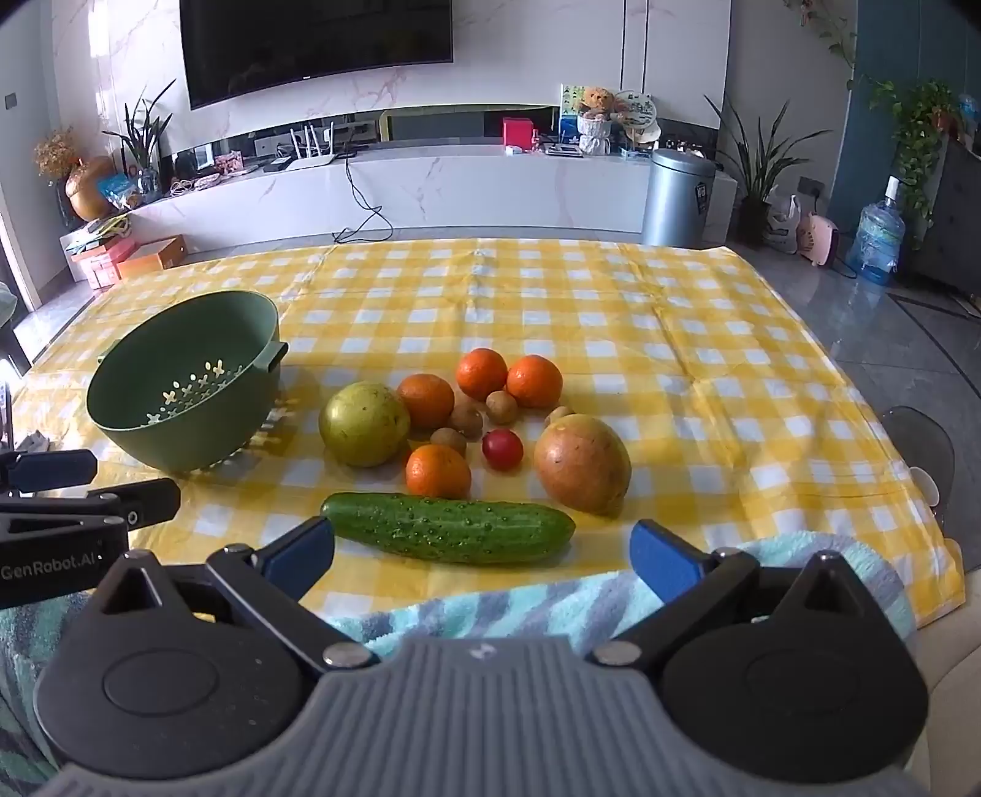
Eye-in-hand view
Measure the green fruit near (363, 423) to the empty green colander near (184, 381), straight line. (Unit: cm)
About 25.8 cm, straight-line.
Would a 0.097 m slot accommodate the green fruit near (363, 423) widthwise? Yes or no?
yes
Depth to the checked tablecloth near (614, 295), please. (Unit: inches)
Approximately 20.9 in.
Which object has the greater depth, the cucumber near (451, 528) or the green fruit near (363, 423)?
That would be the green fruit.
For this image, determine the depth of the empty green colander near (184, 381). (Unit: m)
Its depth is about 0.408 m.
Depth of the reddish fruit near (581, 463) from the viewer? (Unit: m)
Looks like 0.279 m.
